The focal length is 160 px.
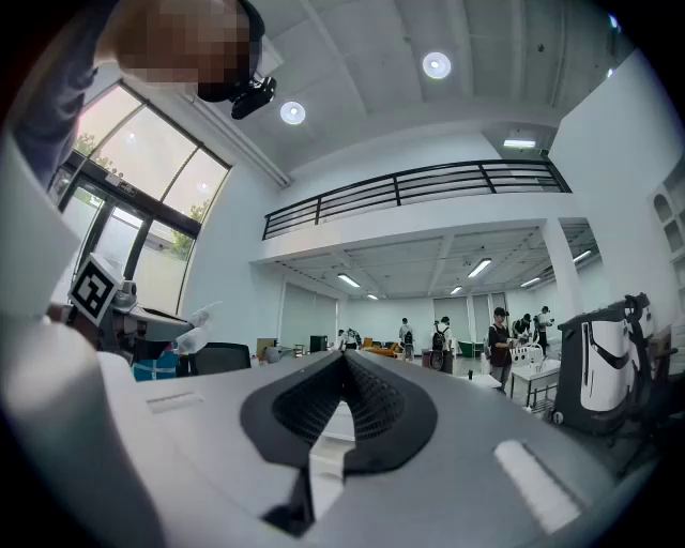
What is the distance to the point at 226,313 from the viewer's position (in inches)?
101.98

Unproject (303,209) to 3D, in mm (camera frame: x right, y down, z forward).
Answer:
(-845, -1286, 3101)

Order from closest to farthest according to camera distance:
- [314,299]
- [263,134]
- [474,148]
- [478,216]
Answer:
[478,216] < [474,148] < [263,134] < [314,299]

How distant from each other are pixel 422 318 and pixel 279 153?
6871 millimetres

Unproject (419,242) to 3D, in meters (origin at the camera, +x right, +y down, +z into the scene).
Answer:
(1.276, -0.518, 2.617)

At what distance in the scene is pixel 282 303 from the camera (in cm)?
382.2

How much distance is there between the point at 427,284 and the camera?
4.80m

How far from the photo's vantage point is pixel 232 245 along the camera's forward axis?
9.375 feet

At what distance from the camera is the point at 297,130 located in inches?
113.23

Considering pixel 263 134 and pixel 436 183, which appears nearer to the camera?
pixel 436 183

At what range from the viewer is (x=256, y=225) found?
3385 millimetres

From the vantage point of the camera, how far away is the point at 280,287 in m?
3.91

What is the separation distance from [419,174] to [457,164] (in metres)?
0.67

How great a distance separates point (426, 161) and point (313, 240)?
2495 millimetres

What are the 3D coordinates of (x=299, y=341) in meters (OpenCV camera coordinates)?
(-1.316, 1.999, 4.326)

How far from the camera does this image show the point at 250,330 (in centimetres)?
299.5

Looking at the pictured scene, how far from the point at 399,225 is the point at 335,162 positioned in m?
2.50

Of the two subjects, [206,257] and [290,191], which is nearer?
[206,257]

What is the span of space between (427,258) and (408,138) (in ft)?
8.46

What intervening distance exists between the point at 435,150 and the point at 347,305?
5.84m

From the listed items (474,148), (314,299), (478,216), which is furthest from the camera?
(314,299)

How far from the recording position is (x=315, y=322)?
5.13 m

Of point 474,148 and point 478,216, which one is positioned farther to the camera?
point 474,148
